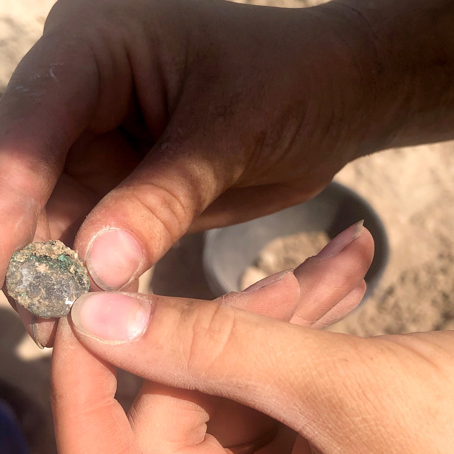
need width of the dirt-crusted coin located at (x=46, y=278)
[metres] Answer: My estimate is 0.016m.
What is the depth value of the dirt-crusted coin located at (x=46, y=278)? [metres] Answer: About 0.102m from the camera.
